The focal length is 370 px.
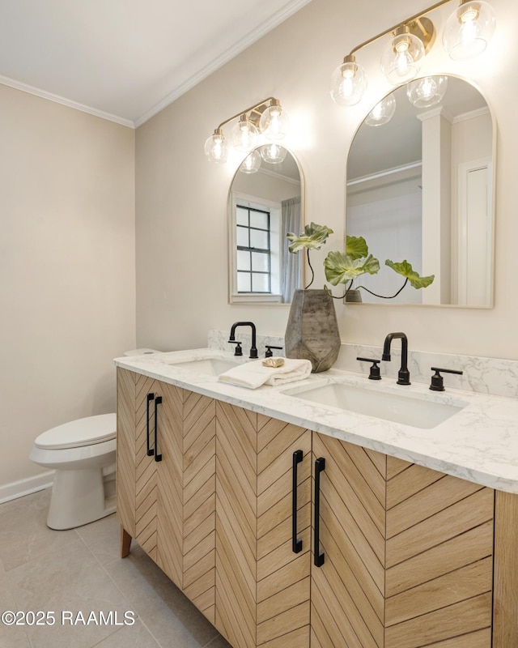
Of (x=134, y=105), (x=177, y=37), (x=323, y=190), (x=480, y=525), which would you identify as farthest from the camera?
(x=134, y=105)

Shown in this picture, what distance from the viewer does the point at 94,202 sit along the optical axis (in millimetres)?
2637

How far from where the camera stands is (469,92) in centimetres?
117

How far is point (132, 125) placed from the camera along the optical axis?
9.14ft

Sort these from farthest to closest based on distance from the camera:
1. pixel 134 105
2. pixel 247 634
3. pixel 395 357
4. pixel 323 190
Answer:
pixel 134 105 > pixel 323 190 > pixel 395 357 > pixel 247 634

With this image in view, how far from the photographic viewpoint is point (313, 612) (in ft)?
2.92

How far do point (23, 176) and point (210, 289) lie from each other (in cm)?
141

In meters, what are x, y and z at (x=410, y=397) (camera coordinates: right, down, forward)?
(0.47, 0.23, 1.14)

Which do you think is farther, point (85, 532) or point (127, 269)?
point (127, 269)

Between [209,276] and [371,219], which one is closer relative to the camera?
[371,219]

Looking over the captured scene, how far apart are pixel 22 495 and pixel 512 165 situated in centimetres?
299

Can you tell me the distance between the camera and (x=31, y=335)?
2391 millimetres

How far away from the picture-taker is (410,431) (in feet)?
2.56

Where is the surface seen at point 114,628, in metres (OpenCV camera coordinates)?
(-0.53, 1.12, 1.37)

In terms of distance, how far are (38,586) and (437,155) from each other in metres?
2.29

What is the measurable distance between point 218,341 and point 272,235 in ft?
2.15

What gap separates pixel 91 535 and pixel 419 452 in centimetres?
192

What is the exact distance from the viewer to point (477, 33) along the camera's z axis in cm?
107

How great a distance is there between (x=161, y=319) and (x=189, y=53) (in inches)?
62.0

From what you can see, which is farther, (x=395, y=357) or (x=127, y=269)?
(x=127, y=269)

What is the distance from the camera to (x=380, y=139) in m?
1.38

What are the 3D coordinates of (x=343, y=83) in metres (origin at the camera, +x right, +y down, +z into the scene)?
(0.30, -0.86, 1.33)

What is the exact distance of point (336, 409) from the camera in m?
0.94
